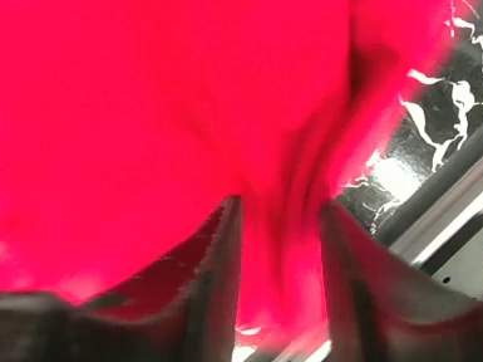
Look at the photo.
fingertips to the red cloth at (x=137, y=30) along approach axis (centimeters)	7
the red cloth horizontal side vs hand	left
